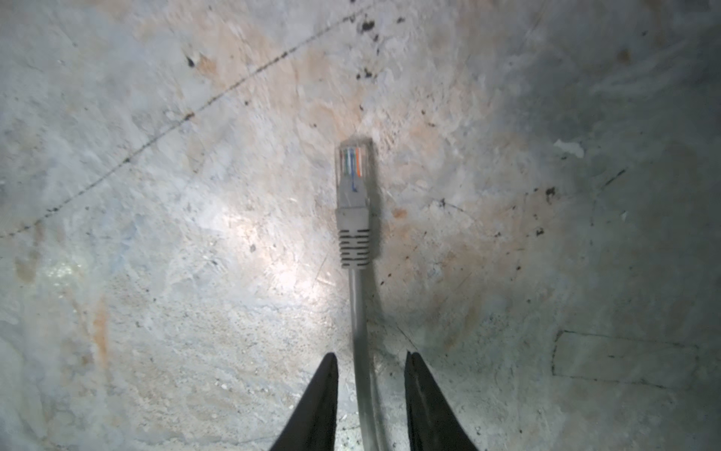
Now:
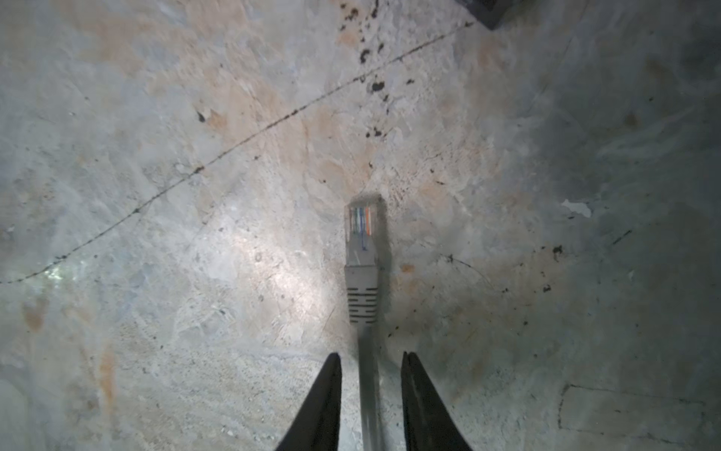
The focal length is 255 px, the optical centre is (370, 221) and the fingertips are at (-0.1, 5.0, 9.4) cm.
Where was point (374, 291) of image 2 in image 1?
[366, 233]
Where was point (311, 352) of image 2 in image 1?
[303, 302]
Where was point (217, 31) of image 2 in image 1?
out of view
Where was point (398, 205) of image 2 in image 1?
[390, 149]
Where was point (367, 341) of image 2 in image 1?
[359, 285]
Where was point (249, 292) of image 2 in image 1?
[241, 242]
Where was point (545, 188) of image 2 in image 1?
[538, 128]
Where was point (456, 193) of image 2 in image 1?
[447, 135]
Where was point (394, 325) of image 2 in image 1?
[386, 273]
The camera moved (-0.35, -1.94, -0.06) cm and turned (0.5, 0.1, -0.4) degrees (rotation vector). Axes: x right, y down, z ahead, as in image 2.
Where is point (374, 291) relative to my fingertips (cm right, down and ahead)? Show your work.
In image 1: (366, 233)
Lens distortion: small
Corrected for the turn = (366, 233) rotated by (-0.5, -0.1, 0.4) degrees = (365, 235)
Shift in y = 235 − 291 = -56 px
Pixels from centre = 235 − 221 = 14 px
Depth = (focal length × move down − pixels from centre × move ahead) ÷ shift = (255 × (-1.94) − 14 × (-0.06)) ÷ (-56) = (-494.7 − (-0.84)) ÷ (-56) = -493.86 ÷ (-56) = 8.8 cm
Right of the camera = (x − centre x) × depth ÷ focal length = (374 − 370) × 8.8 ÷ 255 = 0.1 cm
Down from the camera = (y − centre y) × depth ÷ focal length = (291 − 221) × 8.8 ÷ 255 = 2.4 cm
From the fingertips = (right, down, depth) − fingertips = (0.1, 2.4, 8.8) − (-0.1, 5.0, 9.4) = (0.2, -2.6, -0.6) cm
Between the fingers? no
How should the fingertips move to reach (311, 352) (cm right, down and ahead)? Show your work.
In image 1: (303, 302)
Lens distortion: small
Corrected for the turn = (303, 302) rotated by (-0.5, -0.1, 0.4) degrees = (302, 304)
Shift in y = 304 − 352 = -48 px
Pixels from centre = 304 − 221 = 83 px
Depth = (focal length × move down − pixels from centre × move ahead) ÷ shift = (255 × (-1.94) − 83 × (-0.06)) ÷ (-48) = (-494.7 − (-4.98)) ÷ (-48) = -489.72 ÷ (-48) = 10.2 cm
Right of the camera ≈ -2.4 cm
Down from the camera ≈ 4.9 cm
From the fingertips = (right, down, depth) − fingertips = (-2.4, 4.9, 10.2) − (-0.1, 5.0, 9.4) = (-2.3, -0.1, 0.8) cm
Between the fingers? maybe
